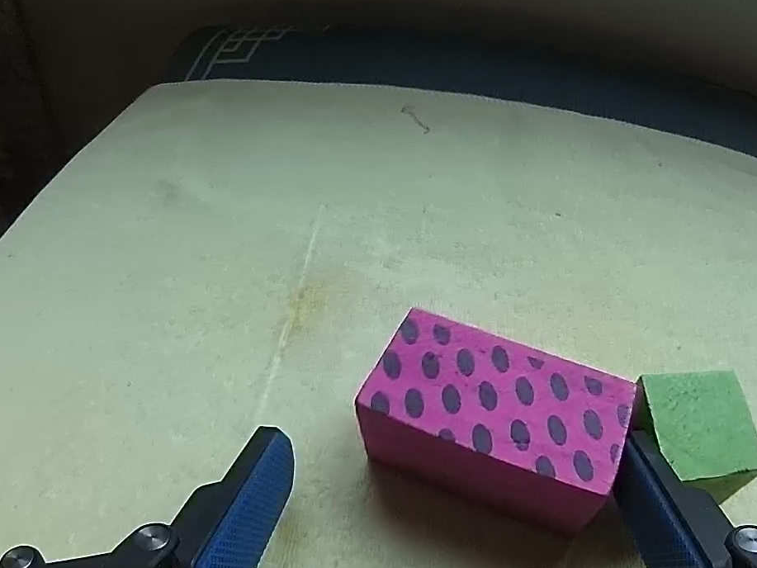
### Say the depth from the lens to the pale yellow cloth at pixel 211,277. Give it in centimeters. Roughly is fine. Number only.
17

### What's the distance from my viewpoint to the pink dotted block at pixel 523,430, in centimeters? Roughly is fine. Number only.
10

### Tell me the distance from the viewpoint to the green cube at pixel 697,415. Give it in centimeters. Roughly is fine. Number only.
11

